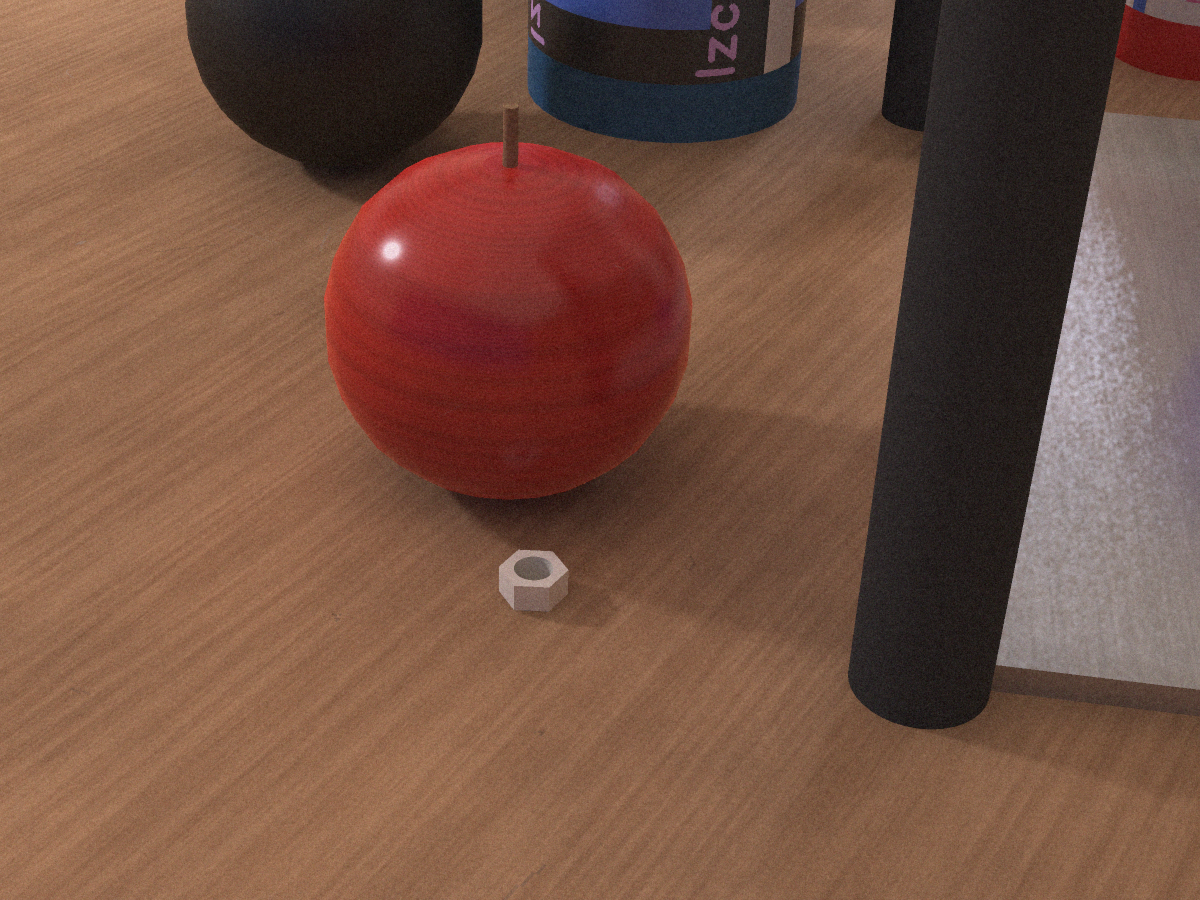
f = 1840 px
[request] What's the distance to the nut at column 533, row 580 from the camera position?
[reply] 0.291 m
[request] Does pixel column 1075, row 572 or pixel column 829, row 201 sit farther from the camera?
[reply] pixel column 829, row 201
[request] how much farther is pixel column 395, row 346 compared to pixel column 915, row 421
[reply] 0.040 m
